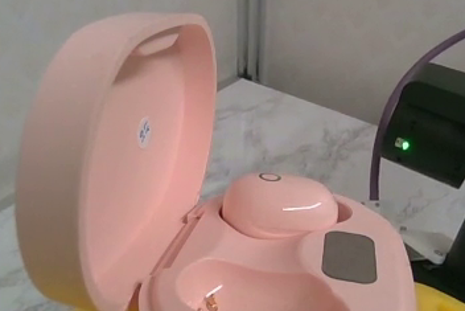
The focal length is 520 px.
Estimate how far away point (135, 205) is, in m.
0.104
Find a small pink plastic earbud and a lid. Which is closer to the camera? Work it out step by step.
Small pink plastic earbud: at (266, 205), depth ~ 10.1 cm
Lid: at (74, 199), depth ~ 6.7 cm
Depths: 6.7 < 10.1
Answer: lid
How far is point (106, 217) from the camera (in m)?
0.090
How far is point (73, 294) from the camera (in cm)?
7.4
